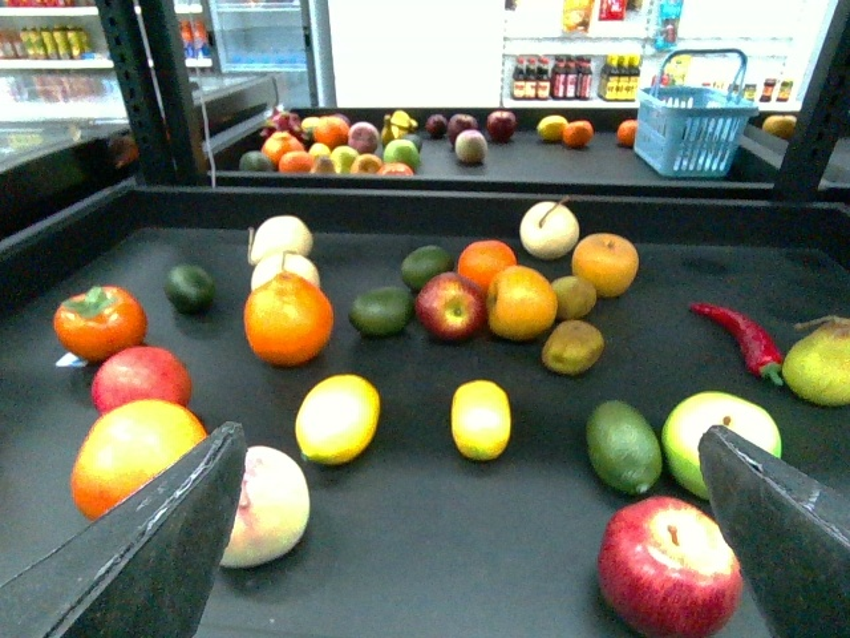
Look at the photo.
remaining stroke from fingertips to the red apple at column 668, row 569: 0.12 m.
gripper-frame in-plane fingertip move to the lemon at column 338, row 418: 0.09 m left, 0.24 m down.
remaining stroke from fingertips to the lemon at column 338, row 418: 0.29 m.
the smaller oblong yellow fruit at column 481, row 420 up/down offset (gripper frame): 0.24 m down.
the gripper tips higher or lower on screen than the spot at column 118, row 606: Higher.
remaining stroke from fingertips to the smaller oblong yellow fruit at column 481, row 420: 0.29 m.
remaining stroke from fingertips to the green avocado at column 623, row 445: 0.26 m.
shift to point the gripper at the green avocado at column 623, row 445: 0.16 m right, 0.24 m down.
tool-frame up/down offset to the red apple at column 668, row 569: 0.21 m down.
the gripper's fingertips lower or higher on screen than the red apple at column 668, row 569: Higher.
